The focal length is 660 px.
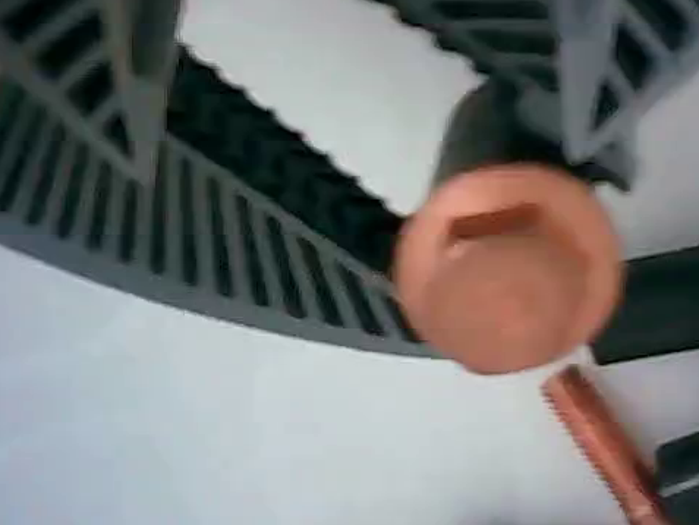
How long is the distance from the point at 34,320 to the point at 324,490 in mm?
117

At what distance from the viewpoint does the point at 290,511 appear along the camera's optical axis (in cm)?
23.1

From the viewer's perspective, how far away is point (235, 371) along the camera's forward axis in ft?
0.780

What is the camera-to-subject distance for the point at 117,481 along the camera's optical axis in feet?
0.721

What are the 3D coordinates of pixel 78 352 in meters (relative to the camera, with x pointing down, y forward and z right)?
(0.031, 0.227, -0.094)

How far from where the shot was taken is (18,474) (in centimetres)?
21.3

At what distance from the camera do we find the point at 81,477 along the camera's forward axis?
0.217m

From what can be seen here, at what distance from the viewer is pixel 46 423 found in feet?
0.719

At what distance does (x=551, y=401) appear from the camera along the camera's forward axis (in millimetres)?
261

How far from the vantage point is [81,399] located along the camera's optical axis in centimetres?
22.4

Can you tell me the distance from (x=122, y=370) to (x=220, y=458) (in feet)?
0.151

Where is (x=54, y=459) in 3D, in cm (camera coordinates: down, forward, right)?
(6.5, 21.7, -9.8)
